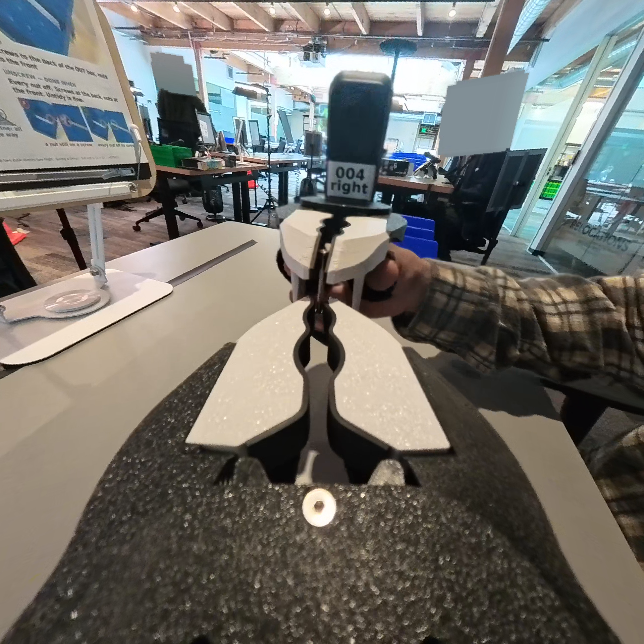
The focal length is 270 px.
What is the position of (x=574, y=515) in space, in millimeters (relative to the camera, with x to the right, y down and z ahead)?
(208, 159, 222)

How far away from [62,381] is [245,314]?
22.1 cm

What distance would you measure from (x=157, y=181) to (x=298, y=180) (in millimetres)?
3231

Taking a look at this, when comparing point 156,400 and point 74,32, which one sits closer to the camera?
point 156,400

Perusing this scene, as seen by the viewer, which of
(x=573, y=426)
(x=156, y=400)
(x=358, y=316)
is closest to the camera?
(x=358, y=316)

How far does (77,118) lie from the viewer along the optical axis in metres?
0.323

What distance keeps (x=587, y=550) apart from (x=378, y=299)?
0.800 feet

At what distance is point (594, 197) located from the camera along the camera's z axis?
2.946 metres

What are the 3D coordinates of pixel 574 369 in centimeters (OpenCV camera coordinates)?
(26.7, 5.0, 28.7)

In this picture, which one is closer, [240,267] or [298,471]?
[298,471]

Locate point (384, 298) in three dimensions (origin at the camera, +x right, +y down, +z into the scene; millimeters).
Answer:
(54, -20, 234)

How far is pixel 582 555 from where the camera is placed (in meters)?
0.199

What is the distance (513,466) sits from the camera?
6.1 centimetres

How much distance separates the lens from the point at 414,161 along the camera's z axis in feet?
8.390

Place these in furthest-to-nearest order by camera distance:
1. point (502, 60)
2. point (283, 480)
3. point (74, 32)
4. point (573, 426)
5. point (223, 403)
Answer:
point (502, 60) > point (573, 426) > point (74, 32) > point (283, 480) > point (223, 403)

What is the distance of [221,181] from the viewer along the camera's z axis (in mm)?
2372

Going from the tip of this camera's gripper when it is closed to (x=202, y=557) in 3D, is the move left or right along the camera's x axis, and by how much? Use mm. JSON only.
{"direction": "left", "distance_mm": 18}

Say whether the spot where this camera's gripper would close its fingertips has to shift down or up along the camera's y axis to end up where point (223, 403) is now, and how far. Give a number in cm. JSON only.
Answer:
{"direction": "down", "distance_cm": 3.2}

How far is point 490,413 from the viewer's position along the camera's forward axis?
30.3 centimetres

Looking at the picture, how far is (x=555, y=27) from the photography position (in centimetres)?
452.9

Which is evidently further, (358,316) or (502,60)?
(502,60)

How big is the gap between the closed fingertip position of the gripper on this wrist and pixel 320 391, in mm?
185

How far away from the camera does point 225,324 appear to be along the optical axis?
39.9 cm

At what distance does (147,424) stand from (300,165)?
4584mm

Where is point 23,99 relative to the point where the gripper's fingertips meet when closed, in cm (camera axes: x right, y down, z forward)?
(-30.5, -21.8, 13.3)

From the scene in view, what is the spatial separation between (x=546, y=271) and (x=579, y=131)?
2.278 m

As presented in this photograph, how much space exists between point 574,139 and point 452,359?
5.374 metres
